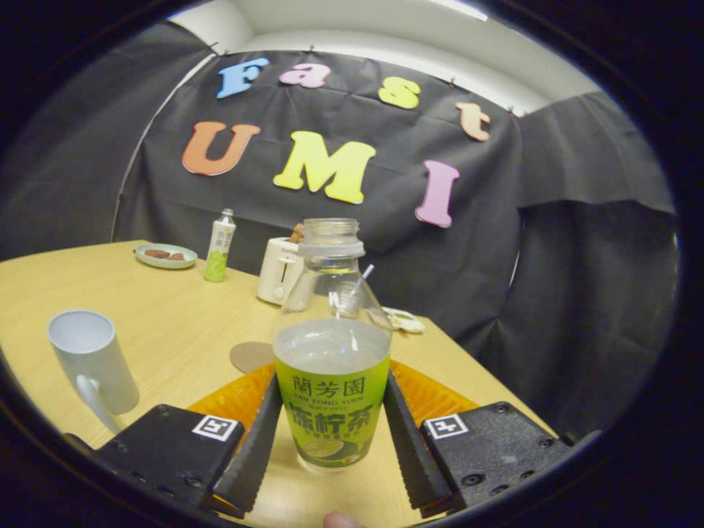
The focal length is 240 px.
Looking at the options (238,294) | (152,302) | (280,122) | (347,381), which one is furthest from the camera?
(280,122)

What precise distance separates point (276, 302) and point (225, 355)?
25.5cm

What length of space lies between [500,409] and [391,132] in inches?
40.86

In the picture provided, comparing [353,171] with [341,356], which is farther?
[353,171]

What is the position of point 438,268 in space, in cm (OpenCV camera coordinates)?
(33.7, 2.0, 87.3)

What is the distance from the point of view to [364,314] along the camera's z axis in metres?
0.110

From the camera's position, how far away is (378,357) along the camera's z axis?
0.337ft

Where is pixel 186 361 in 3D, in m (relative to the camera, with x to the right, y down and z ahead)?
(-0.205, 0.140, 0.217)

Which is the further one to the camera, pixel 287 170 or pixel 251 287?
pixel 287 170

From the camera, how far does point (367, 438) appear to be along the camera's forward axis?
112mm

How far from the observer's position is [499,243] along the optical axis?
81.6 cm

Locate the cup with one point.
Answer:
(92, 361)

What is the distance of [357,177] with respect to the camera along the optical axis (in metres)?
0.833

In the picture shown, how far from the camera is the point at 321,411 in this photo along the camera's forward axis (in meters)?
0.096

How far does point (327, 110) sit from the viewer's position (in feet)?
2.581

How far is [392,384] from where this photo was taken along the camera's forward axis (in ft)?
0.368

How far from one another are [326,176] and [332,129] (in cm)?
25.1

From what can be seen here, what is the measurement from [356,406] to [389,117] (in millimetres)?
1090

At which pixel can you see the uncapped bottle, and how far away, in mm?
(332,366), 94 mm
